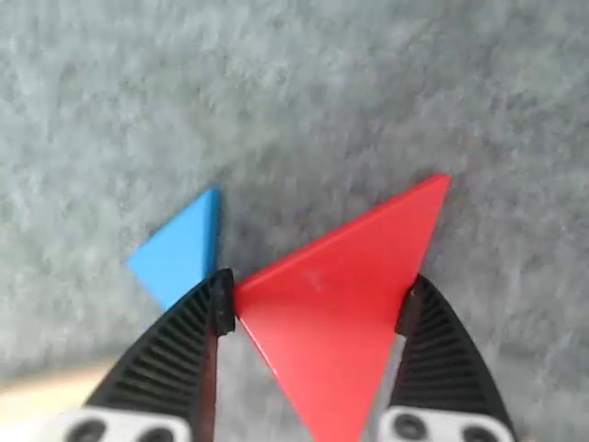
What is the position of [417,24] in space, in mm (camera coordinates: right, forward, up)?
(32, 106, 48)

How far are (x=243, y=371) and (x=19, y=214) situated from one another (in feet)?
0.278

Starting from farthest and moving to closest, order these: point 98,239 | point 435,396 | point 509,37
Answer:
point 98,239
point 509,37
point 435,396

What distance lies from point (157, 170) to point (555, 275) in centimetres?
11.5

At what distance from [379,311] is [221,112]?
0.070 m

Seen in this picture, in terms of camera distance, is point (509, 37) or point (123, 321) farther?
point (123, 321)

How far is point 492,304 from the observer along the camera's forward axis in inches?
4.66

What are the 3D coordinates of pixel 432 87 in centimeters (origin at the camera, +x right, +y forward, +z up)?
(3.7, 10.9, 3.3)

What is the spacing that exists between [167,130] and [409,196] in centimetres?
6.9

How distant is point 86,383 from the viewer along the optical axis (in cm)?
12.9

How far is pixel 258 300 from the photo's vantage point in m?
0.115

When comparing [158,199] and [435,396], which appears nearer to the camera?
[435,396]

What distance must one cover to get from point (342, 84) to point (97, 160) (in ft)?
0.243

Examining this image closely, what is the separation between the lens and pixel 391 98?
0.110m

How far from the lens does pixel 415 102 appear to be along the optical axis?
110 millimetres

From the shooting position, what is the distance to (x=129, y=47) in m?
0.116

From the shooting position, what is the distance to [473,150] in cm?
11.0

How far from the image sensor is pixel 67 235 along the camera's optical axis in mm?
129

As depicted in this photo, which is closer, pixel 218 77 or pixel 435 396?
pixel 435 396

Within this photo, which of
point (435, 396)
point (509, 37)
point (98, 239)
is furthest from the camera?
point (98, 239)

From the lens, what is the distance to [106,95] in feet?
0.390

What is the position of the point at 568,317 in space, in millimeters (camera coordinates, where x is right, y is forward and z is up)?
(78, 117, -28)
